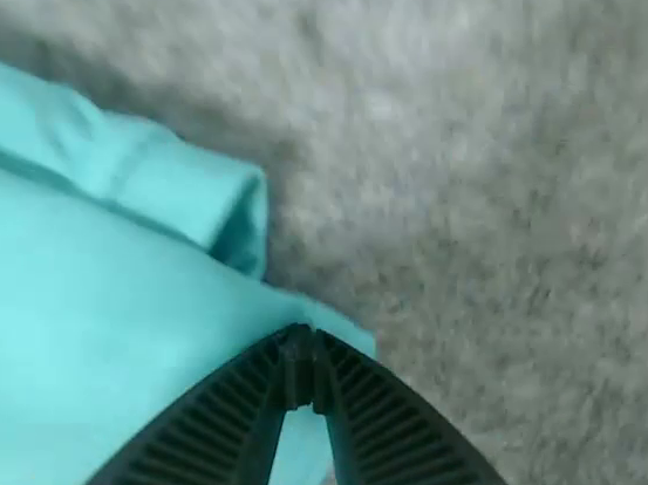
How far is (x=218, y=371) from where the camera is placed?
0.11 metres

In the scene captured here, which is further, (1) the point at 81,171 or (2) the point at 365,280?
(2) the point at 365,280

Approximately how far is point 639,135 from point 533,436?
3.23 inches

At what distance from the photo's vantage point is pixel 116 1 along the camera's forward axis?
0.382 feet

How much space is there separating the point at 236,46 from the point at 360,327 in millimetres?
72

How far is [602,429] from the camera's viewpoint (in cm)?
14.0

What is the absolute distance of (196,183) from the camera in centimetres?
10.7

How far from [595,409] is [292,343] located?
0.09 meters

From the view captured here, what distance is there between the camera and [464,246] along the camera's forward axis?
0.13 meters

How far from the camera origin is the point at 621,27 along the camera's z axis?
123 mm

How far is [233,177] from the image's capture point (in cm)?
10.7

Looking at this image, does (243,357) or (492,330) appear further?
(492,330)

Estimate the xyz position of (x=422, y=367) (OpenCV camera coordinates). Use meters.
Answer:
(0.025, 0.032, 0.134)

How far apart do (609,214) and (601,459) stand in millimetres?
68

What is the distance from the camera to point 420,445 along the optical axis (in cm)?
9.0

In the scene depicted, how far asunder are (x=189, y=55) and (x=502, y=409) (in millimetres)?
116

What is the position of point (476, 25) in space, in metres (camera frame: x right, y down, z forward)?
(0.035, -0.050, 0.121)

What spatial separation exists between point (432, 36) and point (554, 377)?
0.09m

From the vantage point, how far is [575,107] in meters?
0.13

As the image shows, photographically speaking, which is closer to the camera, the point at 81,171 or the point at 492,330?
the point at 81,171

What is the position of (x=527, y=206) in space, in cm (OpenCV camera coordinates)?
(5.0, -0.9, 12.9)
